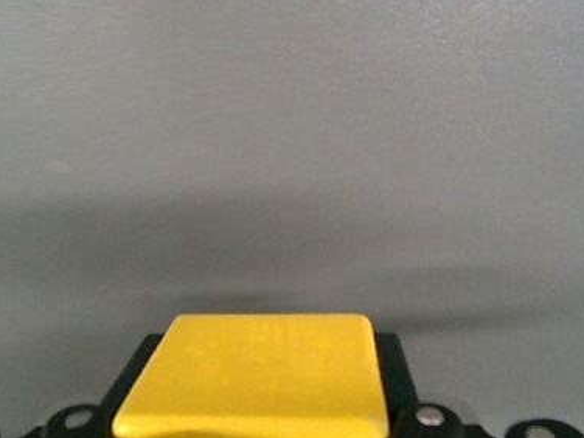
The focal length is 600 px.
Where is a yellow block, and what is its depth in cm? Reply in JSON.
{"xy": [250, 426], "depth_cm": 10.2}
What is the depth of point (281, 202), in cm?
21.9
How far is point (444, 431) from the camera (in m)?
0.11
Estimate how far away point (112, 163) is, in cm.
21.8
